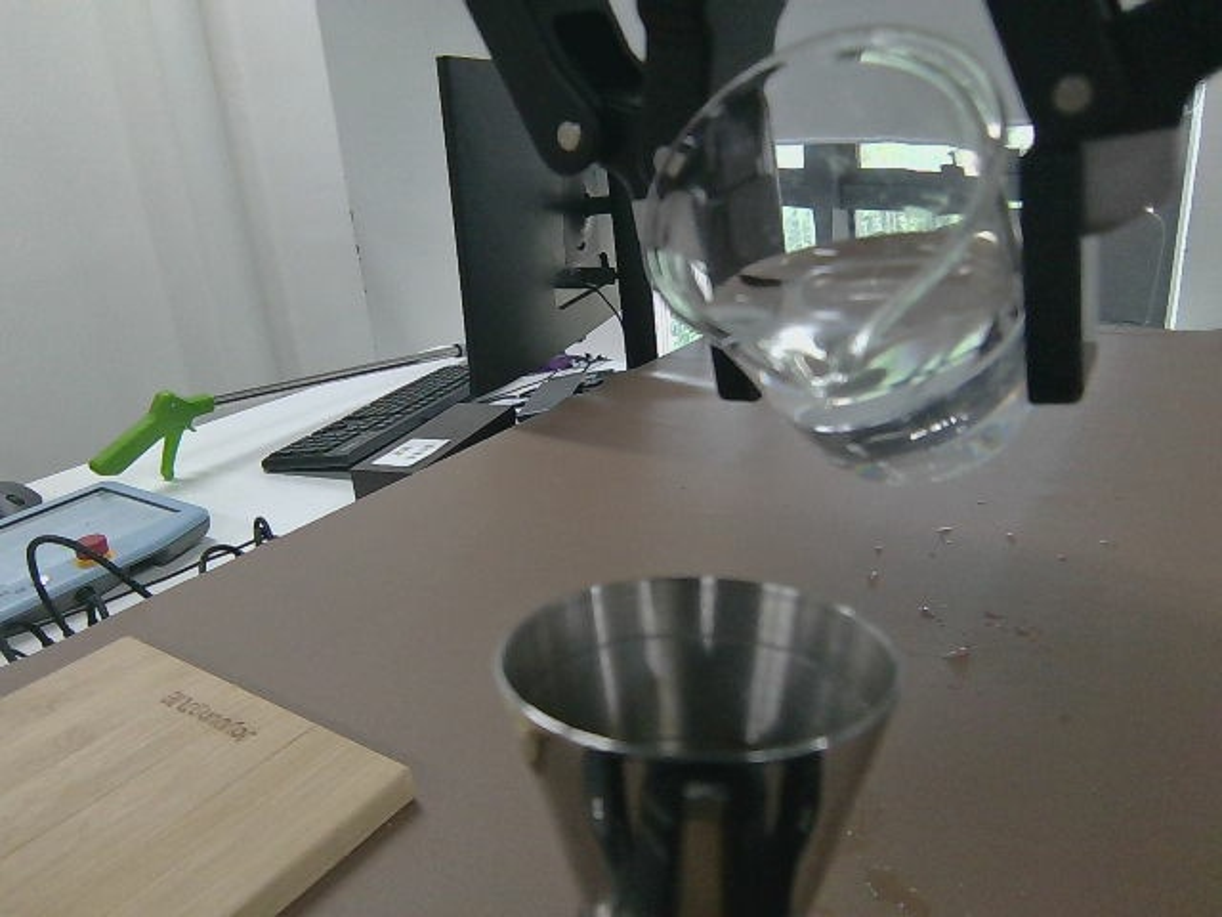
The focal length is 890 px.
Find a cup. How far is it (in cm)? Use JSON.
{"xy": [829, 228], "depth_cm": 12.1}
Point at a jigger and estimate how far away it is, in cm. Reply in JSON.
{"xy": [701, 715], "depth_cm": 24.0}
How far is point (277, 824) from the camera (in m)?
0.36
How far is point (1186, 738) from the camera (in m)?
0.39
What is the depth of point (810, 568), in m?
0.57
